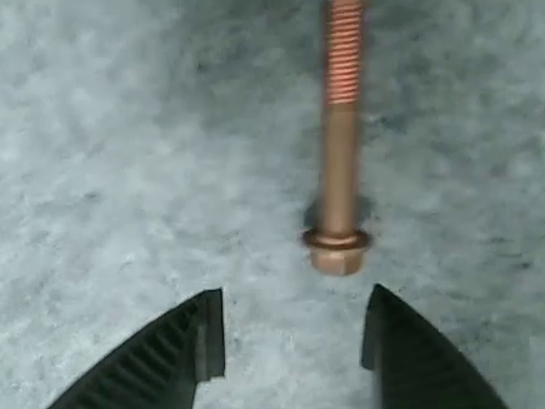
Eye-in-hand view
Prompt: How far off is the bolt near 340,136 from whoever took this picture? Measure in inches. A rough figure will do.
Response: 6 in.

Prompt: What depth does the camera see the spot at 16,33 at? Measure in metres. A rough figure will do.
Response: 0.15 m.

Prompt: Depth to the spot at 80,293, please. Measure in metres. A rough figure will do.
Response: 0.18 m.

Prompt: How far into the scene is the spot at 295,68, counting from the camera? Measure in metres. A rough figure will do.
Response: 0.15 m.

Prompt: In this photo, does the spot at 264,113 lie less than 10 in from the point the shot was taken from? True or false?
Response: True.

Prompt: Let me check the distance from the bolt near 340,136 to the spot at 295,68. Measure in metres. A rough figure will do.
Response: 0.02 m.

